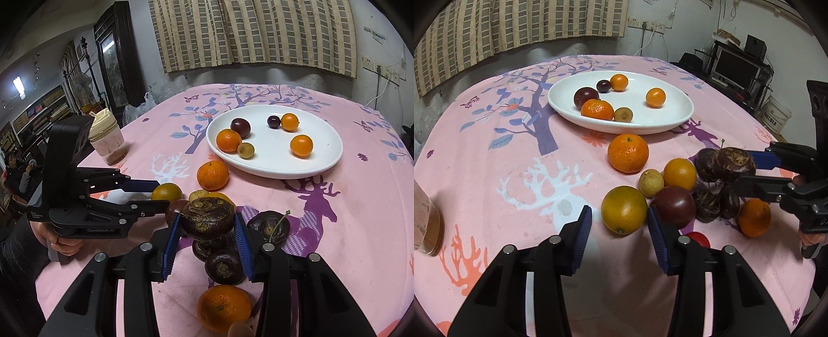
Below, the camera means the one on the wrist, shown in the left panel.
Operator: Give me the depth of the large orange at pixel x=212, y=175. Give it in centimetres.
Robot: around 20.9 centimetres
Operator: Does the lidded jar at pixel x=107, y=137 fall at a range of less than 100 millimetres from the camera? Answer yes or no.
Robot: no
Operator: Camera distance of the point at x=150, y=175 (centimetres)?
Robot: around 27.8 centimetres
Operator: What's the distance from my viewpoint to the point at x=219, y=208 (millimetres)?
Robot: around 114 millimetres
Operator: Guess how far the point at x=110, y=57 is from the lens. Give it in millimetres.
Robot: around 1092 millimetres
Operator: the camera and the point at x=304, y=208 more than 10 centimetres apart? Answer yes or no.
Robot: yes
